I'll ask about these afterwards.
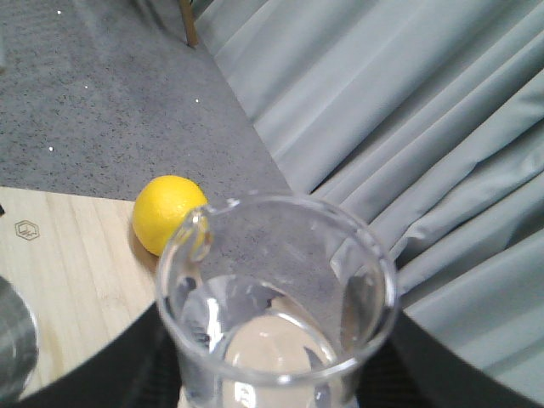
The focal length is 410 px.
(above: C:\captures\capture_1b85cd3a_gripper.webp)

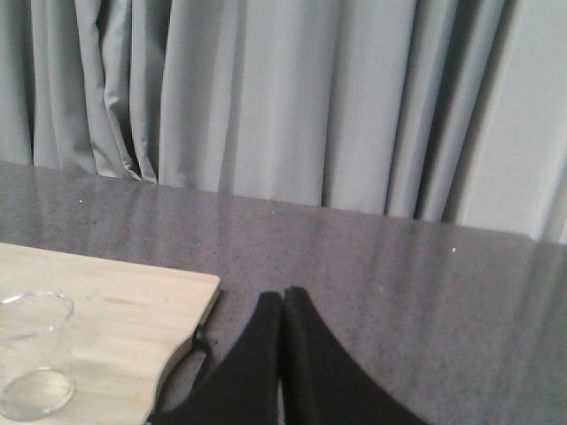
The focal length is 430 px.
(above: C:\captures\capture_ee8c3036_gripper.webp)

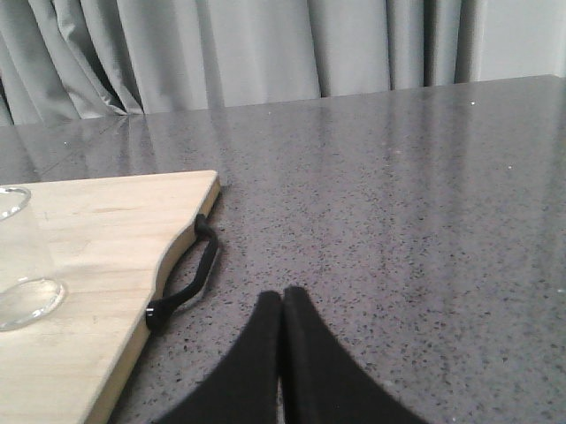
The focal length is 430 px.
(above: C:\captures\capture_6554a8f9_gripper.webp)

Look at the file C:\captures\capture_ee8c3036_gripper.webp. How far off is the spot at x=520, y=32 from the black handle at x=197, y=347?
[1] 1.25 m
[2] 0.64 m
2
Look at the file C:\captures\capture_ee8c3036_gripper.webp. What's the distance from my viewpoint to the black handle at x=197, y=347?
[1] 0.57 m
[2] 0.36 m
2
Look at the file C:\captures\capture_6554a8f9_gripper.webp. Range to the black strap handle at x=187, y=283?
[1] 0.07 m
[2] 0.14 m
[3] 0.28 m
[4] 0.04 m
3
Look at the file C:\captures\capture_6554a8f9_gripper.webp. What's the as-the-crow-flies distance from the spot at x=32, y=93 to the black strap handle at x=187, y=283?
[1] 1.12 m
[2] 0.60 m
2
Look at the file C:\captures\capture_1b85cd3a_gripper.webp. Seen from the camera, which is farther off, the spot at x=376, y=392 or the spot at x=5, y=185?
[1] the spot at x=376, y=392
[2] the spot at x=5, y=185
2
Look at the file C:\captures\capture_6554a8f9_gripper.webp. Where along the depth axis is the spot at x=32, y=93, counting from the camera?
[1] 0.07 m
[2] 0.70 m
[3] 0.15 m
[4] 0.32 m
2
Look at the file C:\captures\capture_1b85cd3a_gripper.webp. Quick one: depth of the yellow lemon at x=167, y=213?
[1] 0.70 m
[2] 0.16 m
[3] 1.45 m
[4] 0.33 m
4
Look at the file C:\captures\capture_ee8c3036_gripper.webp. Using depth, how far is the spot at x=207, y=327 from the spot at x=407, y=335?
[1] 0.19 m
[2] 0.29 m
1
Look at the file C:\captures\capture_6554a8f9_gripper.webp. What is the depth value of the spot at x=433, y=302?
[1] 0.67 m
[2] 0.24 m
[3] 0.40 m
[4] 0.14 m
2
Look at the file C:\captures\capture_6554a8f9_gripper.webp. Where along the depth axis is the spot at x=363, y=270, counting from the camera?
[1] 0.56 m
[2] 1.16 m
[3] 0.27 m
3
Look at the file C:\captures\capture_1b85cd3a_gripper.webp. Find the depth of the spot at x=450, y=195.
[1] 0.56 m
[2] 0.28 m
1
